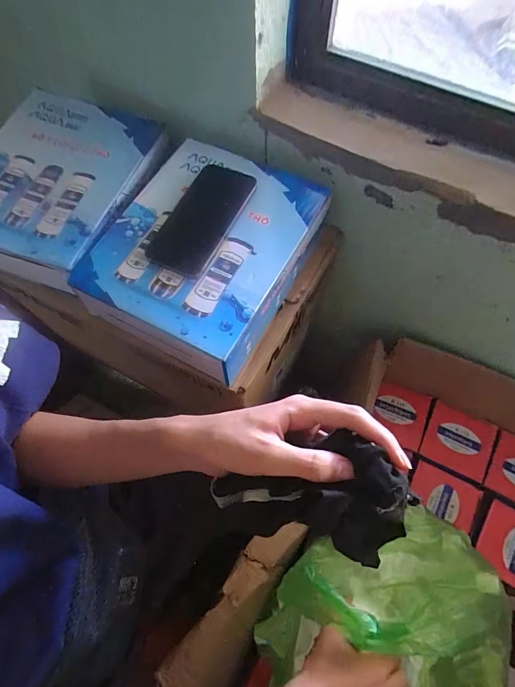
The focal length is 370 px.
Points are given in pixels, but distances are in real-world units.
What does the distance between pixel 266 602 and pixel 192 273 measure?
0.492 m

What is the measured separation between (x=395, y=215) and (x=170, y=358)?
344mm

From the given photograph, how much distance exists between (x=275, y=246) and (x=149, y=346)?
204 mm

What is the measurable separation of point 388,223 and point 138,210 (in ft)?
1.074

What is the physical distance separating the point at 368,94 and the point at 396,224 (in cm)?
16.2

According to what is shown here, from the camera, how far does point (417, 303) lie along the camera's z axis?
590 millimetres

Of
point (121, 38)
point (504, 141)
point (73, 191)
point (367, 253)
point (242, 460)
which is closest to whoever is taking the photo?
point (242, 460)

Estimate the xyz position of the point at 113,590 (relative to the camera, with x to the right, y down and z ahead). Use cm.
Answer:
(-15.9, 27.4, 37.9)

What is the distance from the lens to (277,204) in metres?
0.472

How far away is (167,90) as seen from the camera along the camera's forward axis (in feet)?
2.298

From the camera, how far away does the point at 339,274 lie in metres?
0.596

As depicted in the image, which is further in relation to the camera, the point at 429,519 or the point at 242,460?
the point at 429,519

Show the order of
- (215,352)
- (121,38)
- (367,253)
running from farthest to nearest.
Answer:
(121,38), (367,253), (215,352)

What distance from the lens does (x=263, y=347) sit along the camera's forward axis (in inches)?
18.39

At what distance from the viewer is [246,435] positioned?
24.4 centimetres

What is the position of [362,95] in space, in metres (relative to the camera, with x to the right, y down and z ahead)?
(0.132, -0.312, 0.494)

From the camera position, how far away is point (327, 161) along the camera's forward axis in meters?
0.490

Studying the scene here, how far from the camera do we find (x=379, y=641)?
0.345 m

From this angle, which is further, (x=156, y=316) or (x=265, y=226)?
(x=265, y=226)

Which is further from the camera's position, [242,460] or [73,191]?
[73,191]

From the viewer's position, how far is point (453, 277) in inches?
20.74

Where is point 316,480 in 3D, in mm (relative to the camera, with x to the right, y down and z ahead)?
(37, 88, 229)

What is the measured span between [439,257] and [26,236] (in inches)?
21.07
